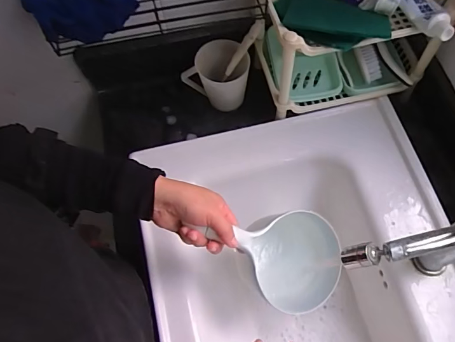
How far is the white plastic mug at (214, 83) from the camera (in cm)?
64.7
